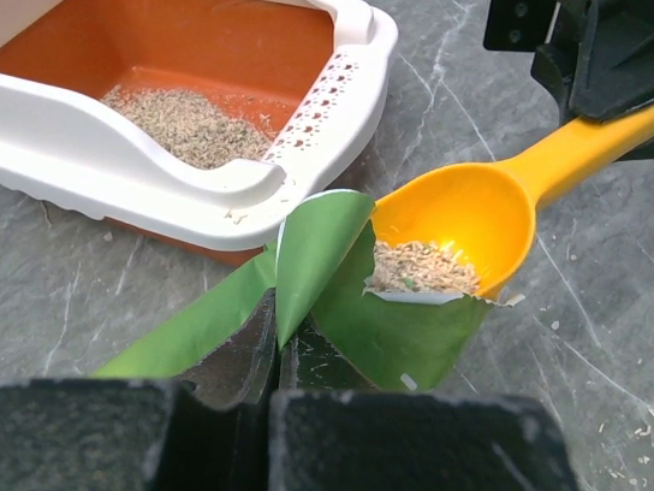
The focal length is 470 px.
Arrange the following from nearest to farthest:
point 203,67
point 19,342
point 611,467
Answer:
point 611,467 → point 19,342 → point 203,67

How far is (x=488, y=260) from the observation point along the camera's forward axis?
8.06 inches

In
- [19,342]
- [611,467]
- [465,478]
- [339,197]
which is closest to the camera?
[465,478]

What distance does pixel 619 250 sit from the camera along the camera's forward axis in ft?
1.31

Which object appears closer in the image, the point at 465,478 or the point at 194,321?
the point at 465,478

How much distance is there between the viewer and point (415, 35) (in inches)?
23.45

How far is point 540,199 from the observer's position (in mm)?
194

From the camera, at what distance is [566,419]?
32.6 cm

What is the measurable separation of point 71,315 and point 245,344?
362mm

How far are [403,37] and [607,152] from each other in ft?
1.46

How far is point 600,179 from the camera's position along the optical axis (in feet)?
1.46

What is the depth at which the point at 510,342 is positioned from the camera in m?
0.36

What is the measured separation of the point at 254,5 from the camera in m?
0.47

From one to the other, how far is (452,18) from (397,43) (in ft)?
0.85

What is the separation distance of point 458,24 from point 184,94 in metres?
0.35

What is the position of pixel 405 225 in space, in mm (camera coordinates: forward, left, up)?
(216, -36, 9)

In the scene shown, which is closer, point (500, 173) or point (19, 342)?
point (500, 173)

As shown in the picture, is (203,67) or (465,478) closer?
(465,478)

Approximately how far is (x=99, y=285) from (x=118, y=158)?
148 mm

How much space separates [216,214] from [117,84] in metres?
0.36

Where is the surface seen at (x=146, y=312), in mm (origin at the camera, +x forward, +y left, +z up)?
(392, 154, -57)

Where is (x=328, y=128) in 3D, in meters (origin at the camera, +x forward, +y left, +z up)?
(0.346, -0.001, 0.086)

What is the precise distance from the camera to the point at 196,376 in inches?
3.16
